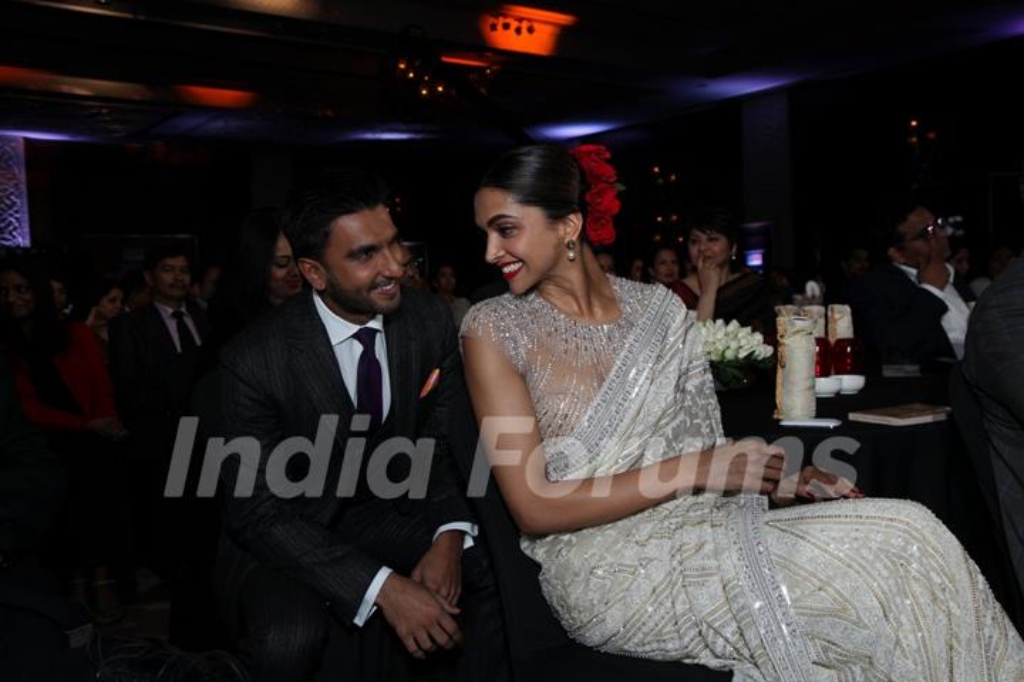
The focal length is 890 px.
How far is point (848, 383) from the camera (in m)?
3.029
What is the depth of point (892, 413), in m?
2.539
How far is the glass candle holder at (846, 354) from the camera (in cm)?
305.3
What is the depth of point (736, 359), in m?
3.029
